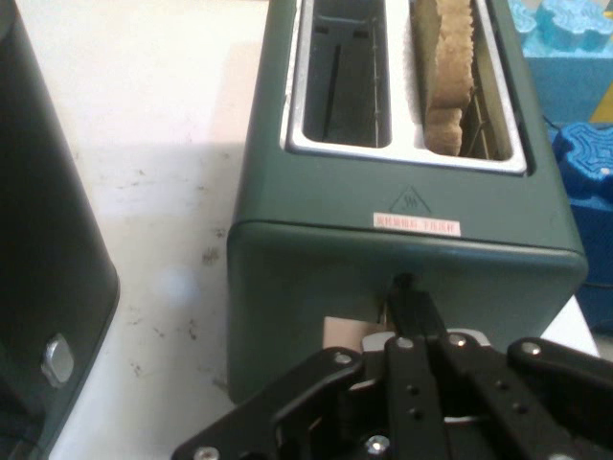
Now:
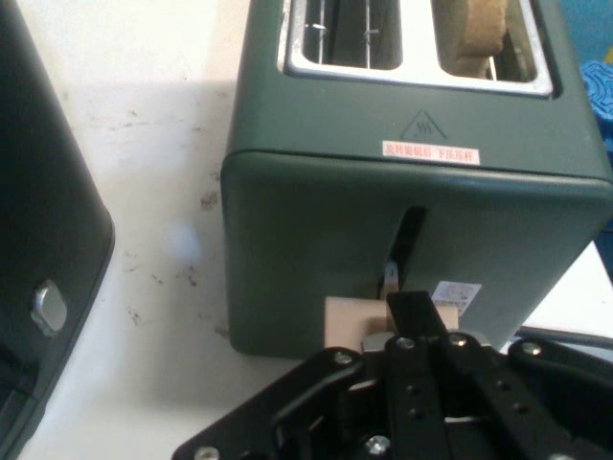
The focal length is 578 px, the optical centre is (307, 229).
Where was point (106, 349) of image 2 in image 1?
[109, 400]
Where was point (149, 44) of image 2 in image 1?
[158, 108]
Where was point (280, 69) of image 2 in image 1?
[282, 147]
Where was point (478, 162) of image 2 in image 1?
[459, 233]
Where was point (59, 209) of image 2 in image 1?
[72, 266]
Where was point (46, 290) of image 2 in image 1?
[56, 344]
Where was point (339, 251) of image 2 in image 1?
[334, 311]
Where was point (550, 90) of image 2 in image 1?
[524, 168]
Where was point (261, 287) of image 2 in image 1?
[261, 343]
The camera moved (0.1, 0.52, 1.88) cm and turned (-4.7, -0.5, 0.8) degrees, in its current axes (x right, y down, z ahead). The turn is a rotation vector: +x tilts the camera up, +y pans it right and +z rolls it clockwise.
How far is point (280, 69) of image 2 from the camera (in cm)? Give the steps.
Same point in image 1: (282, 147)
Lens distortion: small
Corrected for the turn = (282, 147) rotated by (4.7, 0.5, -0.8) degrees = (285, 98)
Disparity in y = 98 - 69 = 29 px
Pixels from centre = 98 - 229 = -131 px
Depth = (focal length * move down - pixels from centre * move ahead) / disparity = (578 * 0.52 - (-131) * 1.88) / 29 = (300.56 - (-246.28)) / 29 = 546.84 / 29 = 18.9 cm
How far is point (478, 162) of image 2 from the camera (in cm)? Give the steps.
Same point in image 1: (459, 233)
Lens distortion: small
Corrected for the turn = (459, 233) rotated by (4.7, 0.5, -0.8) degrees = (465, 183)
Disparity in y = 183 - 162 = 21 px
Pixels from centre = 183 - 229 = -46 px
Depth = (focal length * move down - pixels from centre * move ahead) / disparity = (578 * 0.52 - (-46) * 1.88) / 21 = (300.56 - (-86.48)) / 21 = 387.04 / 21 = 18.4 cm
